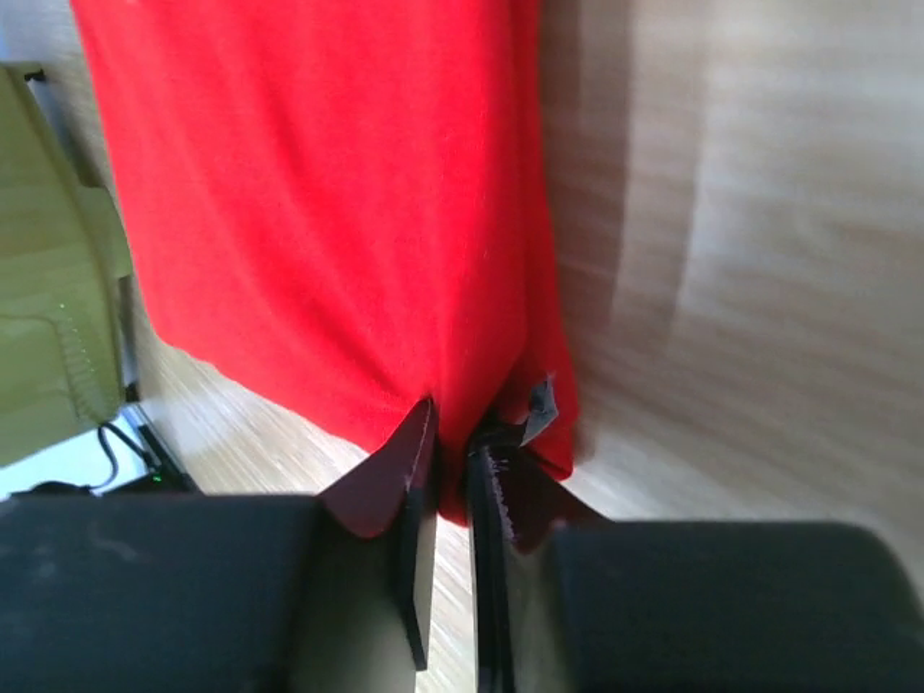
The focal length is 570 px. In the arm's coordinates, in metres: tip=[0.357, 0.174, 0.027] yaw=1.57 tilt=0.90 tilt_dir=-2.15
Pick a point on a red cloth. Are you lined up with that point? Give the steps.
Red cloth: at (328, 162)
Where the gripper would land, going straight down: (496, 393)
Gap right in the image ≈ -0.052 m
Gap up in the image ≈ 0.060 m
Image right, in the arm's axes = (cos(yaw), sin(yaw)) = (cos(1.57), sin(1.57)) = (0.001, 1.000)
Image up, in the arm's axes = (-sin(yaw), cos(yaw)) = (-1.000, 0.001)
Move = gap right × image right + gap up × image up = -0.052 × (0.001, 1.000) + 0.060 × (-1.000, 0.001) = (-0.060, -0.052) m
Target = tip + move = (0.357, 0.174) + (-0.060, -0.052) = (0.297, 0.122) m
Distance to move = √((-0.060)² + (-0.052)²) = 0.079 m
Lined up (within 0.02 m)? 0.079 ≥ 0.02, so no
